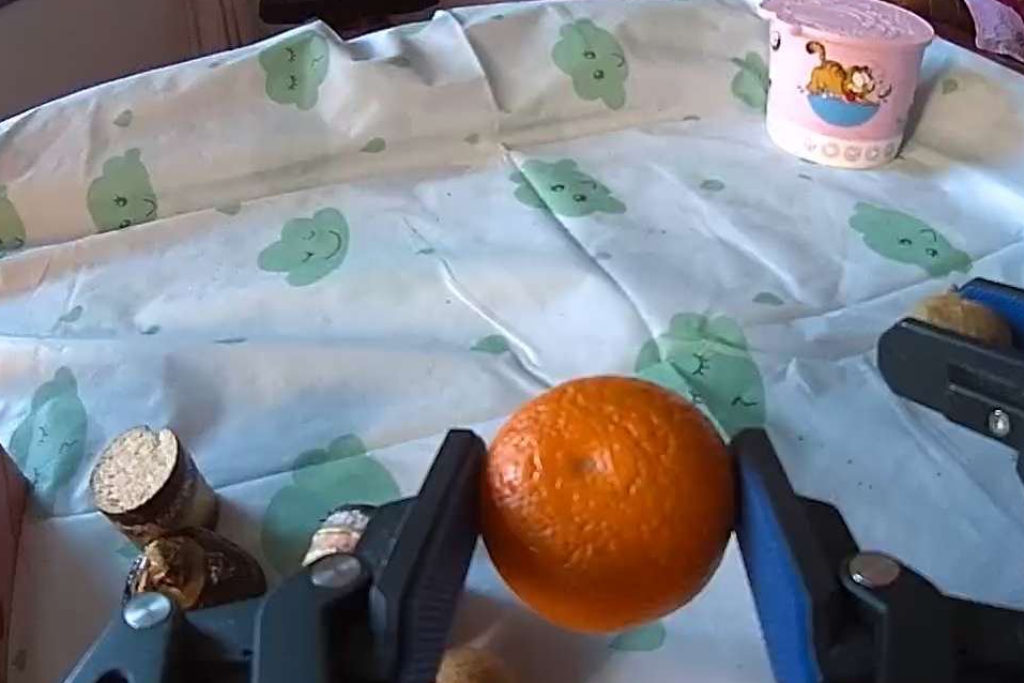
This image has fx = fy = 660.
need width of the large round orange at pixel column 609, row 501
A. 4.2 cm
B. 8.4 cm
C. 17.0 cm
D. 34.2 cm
A. 4.2 cm
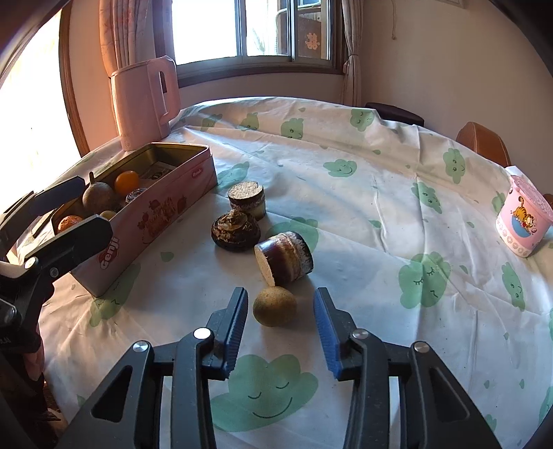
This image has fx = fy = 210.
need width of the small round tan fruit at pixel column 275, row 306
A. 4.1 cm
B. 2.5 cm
B. 2.5 cm
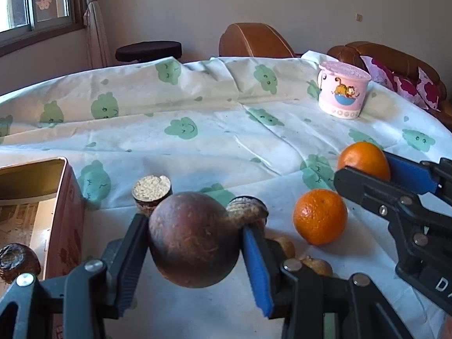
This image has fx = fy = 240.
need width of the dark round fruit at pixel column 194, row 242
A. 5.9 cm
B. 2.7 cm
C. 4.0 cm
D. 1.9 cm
C. 4.0 cm
